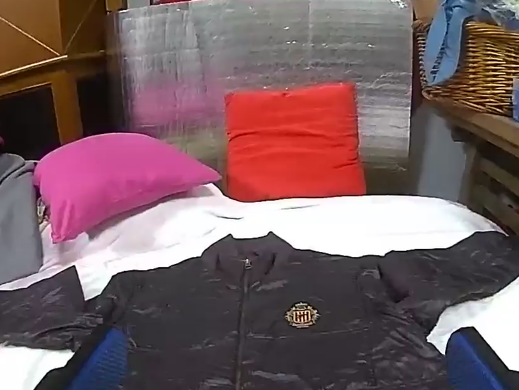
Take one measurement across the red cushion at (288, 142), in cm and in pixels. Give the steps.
Real span ≈ 40.3 cm
Edges: (228, 146), (358, 138)
Span in the image = sqrt((358 - 228)^2 + (146 - 138)^2) = 130 px
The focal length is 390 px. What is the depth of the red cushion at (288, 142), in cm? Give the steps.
Depth = focal length * real span / span in the image = 390 * 40.3 / 130 = 120.9 cm
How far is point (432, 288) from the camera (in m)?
0.53
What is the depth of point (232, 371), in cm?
46.3
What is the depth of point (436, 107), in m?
1.11
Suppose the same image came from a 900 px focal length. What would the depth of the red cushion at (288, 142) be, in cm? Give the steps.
Depth = focal length * real span / span in the image = 900 * 40.3 / 130 = 279.0 cm
